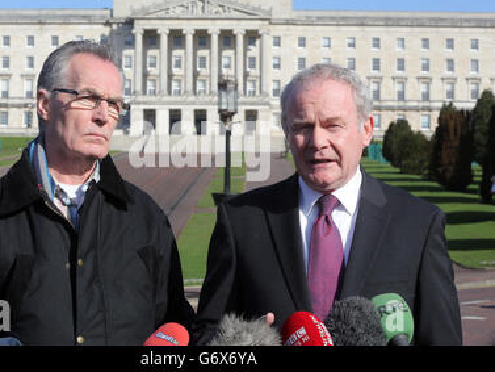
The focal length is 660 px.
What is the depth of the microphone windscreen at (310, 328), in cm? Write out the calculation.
Edge pixels: (281, 332), (329, 332)
True span ≈ 16.6 cm
Apparent span = 329 − 281 = 48 px
Distance from the camera = focal length × true span / apparent span = 660 × 16.6 / 48 = 228.3 cm
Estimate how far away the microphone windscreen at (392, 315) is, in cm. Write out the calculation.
Edge pixels: (386, 293), (406, 345)
True span ≈ 20.8 cm
Apparent span = √((406 − 386)² + (345 − 293)²) = 56 px
Distance from the camera = focal length × true span / apparent span = 660 × 20.8 / 56 = 245.1 cm
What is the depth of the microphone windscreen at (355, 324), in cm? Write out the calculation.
Edge pixels: (324, 322), (381, 322)
True span ≈ 20.0 cm
Apparent span = 381 − 324 = 57 px
Distance from the camera = focal length × true span / apparent span = 660 × 20.0 / 57 = 231.6 cm
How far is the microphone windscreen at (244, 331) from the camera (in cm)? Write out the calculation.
Edge pixels: (208, 342), (281, 342)
True span ≈ 23.6 cm
Apparent span = 281 − 208 = 73 px
Distance from the camera = focal length × true span / apparent span = 660 × 23.6 / 73 = 213.4 cm
